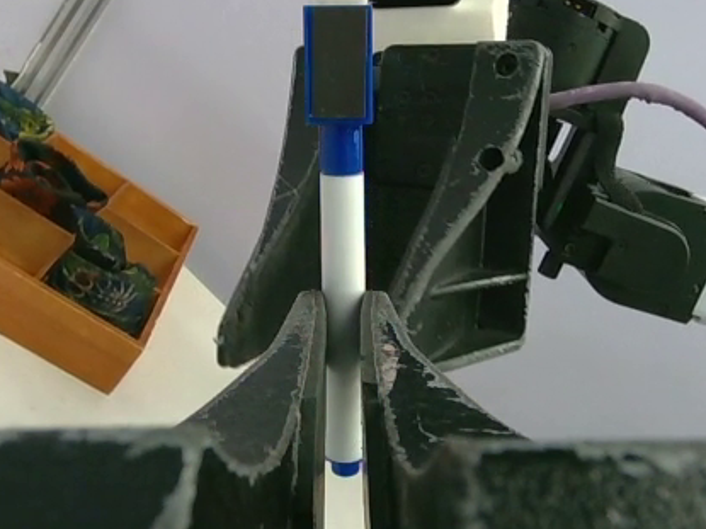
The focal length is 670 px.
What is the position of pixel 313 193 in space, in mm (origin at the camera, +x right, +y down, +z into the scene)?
(-13, -23, 216)

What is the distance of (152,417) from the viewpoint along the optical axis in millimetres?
509

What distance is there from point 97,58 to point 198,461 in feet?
2.923

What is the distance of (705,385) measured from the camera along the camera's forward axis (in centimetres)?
67.4

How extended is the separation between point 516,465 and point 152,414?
51.6cm

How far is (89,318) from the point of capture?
1.542 feet

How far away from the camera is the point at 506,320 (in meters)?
0.226

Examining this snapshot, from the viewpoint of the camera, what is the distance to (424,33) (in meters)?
0.239

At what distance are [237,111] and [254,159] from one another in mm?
61

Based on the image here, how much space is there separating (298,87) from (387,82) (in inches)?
1.28

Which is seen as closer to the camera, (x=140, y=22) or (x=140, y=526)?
(x=140, y=526)

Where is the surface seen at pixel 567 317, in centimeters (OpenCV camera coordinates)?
(22.6, 5.5, 70.3)

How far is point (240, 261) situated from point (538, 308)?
1.141ft

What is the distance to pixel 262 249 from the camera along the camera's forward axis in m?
0.202

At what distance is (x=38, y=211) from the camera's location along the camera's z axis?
52.8 cm

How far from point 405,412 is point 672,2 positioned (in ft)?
2.272

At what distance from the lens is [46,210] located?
20.72 inches

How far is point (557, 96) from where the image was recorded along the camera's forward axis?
28.1 cm

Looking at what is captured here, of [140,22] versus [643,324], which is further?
[140,22]

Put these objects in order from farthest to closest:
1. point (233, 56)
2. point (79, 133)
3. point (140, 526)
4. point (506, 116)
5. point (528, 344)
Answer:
point (79, 133) > point (233, 56) > point (528, 344) > point (506, 116) > point (140, 526)

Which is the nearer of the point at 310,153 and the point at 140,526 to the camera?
the point at 140,526

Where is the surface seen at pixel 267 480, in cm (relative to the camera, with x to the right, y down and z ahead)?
(-0.6, 1.6, 5.2)

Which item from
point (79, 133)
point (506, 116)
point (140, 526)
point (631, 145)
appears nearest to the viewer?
point (140, 526)
